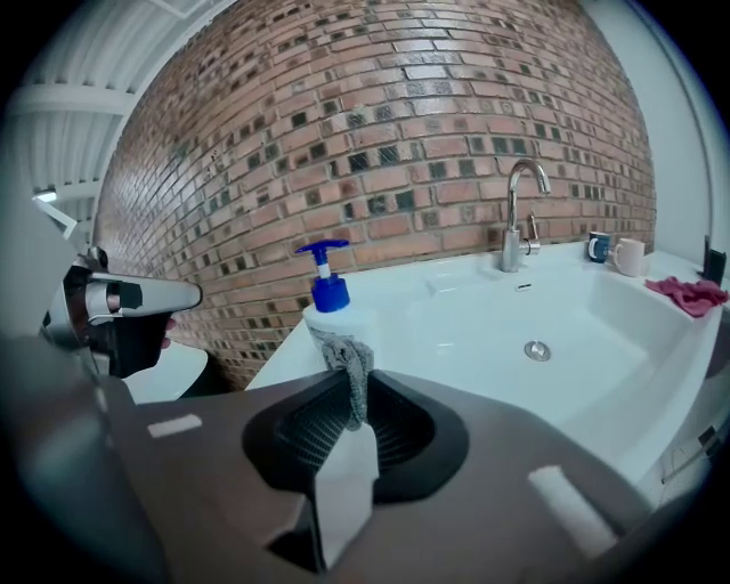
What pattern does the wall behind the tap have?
Rows of reddish bricks with scattered dark ones
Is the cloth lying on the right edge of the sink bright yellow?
No, that cloth is a dark pink or reddish colour.
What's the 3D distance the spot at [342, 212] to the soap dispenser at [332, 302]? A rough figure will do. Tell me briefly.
Looks like 37 cm.
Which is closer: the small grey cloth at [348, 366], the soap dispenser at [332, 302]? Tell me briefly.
The small grey cloth sits closer.
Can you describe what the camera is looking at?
The view is a wide, rounded shot of a white sink against a brick wall, with a metal tap, two mugs and a crumpled cloth around it. A pump bottle stands at the near side of the sink, and a gripper in the foreground is holding something grey in front of it. Another device, mostly grey and black, is visible on the left.
